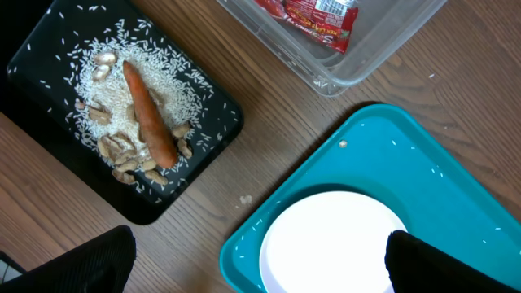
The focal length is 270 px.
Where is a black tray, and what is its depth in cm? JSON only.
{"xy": [28, 98], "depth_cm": 32.2}
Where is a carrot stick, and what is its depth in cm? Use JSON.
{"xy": [158, 138], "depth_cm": 29.9}
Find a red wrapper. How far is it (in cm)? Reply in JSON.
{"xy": [324, 17], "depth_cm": 27.3}
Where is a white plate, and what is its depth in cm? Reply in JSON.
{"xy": [324, 243], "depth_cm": 33.3}
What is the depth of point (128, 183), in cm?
33.4
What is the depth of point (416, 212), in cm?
32.7
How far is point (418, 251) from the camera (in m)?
0.078
